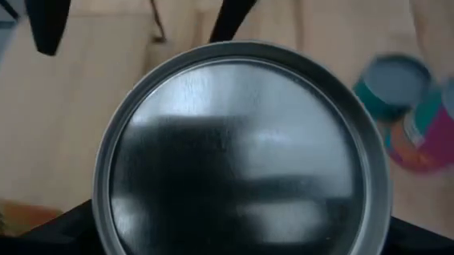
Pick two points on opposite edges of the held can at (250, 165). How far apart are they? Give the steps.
Real size ~ 7.1 cm
Edges: (96, 165), (387, 165)
Size in pixels = 387 - 96 = 291 px
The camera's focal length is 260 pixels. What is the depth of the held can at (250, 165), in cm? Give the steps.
Depth = focal length * real size / size in pixels = 260 * 7.1 / 291 = 6.3 cm
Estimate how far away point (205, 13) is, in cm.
36.9
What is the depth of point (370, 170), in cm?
6.3
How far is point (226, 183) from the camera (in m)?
0.065
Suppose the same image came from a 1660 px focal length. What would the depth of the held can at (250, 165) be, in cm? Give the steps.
Depth = focal length * real size / size in pixels = 1660 * 7.1 / 291 = 40.5 cm
